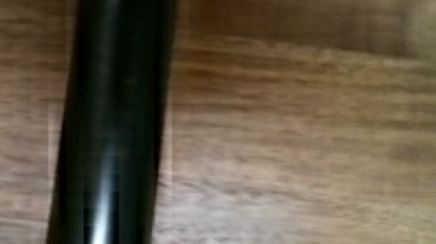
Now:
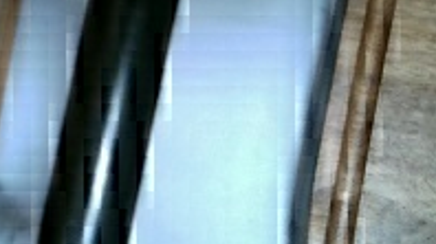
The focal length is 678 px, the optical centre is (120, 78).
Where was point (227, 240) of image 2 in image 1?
out of view
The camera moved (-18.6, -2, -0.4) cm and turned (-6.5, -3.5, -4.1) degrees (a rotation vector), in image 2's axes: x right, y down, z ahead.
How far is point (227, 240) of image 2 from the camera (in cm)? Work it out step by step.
In image 1: out of view, so can't triangulate
Estimated depth ≈ 23.2 cm
